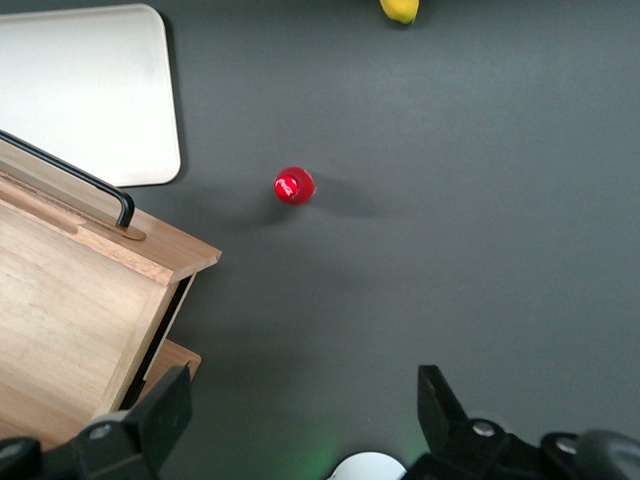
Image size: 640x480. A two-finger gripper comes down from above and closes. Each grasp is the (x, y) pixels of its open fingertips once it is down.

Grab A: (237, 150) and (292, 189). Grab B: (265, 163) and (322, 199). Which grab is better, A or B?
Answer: B

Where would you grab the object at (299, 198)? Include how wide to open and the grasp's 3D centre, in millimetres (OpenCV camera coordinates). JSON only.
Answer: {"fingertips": [[291, 164], [298, 209]], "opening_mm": 54, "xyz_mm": [-36, -64, 466]}

